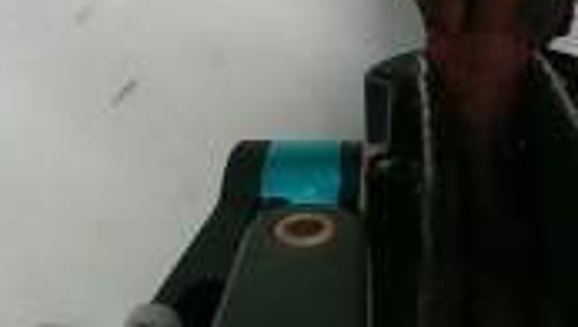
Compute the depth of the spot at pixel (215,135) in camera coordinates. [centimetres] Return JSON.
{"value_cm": 12.1}
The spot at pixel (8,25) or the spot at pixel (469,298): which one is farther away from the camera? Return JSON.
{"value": "spot at pixel (8,25)"}
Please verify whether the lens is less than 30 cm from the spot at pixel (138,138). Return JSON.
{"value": true}
